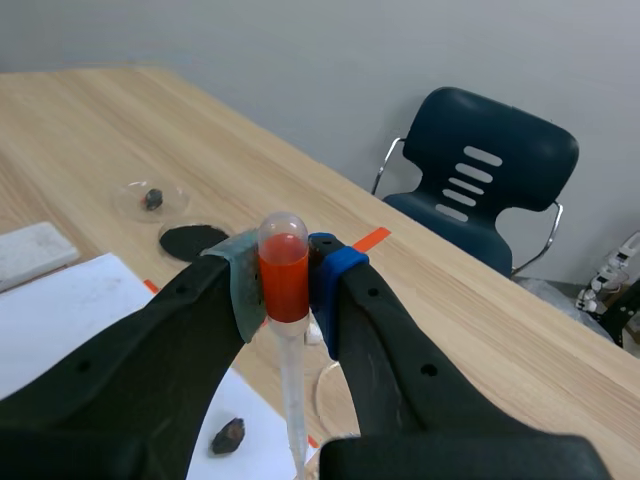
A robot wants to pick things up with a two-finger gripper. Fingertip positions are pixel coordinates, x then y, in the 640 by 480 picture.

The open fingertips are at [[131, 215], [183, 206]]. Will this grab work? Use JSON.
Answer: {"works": false, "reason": "misses"}

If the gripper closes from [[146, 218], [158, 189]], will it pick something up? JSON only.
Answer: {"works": true}

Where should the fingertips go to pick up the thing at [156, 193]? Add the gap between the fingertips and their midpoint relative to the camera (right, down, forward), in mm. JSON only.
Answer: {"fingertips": [[143, 197], [163, 209]], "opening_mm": 35, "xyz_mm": [-224, -45, 504]}

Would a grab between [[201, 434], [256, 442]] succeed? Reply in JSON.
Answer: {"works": true}

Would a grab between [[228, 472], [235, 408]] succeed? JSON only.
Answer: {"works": true}

